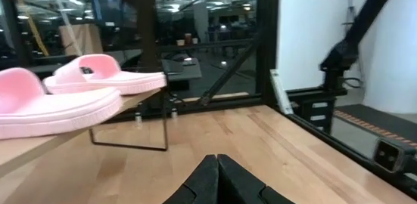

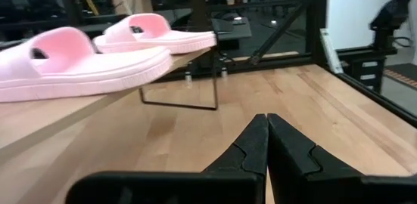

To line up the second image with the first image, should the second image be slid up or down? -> Down
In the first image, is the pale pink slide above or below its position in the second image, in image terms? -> Below
